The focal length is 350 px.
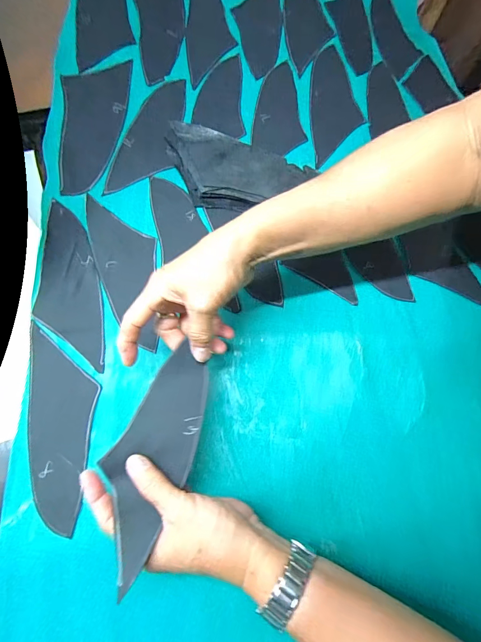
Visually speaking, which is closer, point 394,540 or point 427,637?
point 427,637

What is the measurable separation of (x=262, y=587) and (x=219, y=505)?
2.29 inches

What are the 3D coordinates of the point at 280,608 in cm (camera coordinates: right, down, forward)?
(2.7, 19.2, 23.5)

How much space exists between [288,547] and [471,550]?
0.204 metres

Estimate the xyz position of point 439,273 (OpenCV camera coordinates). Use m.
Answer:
(0.232, -0.056, 0.411)

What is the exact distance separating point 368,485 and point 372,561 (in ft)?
0.212

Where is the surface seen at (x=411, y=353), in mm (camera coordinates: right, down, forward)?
(182, 35, 376)

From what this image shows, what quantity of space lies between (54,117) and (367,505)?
54.9cm

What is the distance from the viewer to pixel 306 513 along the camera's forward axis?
337 mm

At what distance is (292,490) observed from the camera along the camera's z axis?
0.342 meters

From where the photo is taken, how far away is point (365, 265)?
1.344 ft

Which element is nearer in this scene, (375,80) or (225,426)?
(225,426)

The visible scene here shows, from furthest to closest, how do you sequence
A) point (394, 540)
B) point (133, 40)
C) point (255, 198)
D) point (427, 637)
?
point (133, 40) → point (255, 198) → point (394, 540) → point (427, 637)

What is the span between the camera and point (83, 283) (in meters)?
0.397

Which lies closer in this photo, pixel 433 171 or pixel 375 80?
pixel 433 171

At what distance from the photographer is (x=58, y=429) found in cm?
35.5

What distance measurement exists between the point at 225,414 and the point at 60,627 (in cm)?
23.2

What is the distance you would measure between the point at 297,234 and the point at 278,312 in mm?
119

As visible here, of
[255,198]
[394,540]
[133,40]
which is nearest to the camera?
[394,540]

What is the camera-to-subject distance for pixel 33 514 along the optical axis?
12.98 inches

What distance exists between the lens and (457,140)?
0.866ft

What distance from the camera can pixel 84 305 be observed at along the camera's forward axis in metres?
0.389

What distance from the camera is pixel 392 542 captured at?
0.337 m
